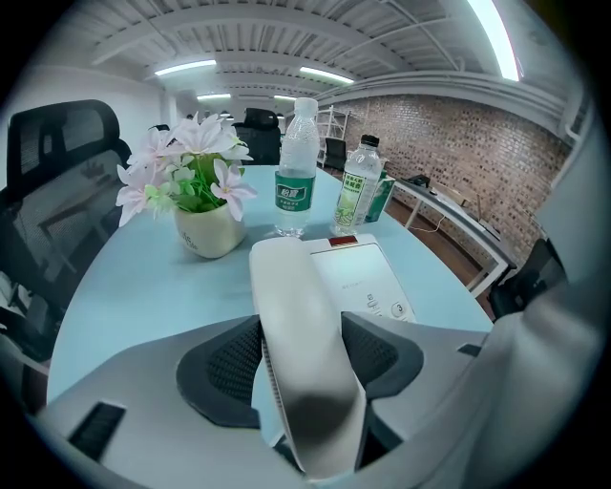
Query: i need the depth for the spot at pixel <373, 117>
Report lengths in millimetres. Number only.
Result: 2952
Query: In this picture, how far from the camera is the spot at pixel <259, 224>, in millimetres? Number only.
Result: 307
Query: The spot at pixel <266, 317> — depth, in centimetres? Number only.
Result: 8.7
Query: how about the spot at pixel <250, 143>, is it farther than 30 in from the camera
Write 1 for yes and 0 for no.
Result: 1
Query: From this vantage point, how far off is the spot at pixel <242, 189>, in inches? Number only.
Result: 7.0
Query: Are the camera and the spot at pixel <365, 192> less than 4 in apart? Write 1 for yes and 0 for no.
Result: 0
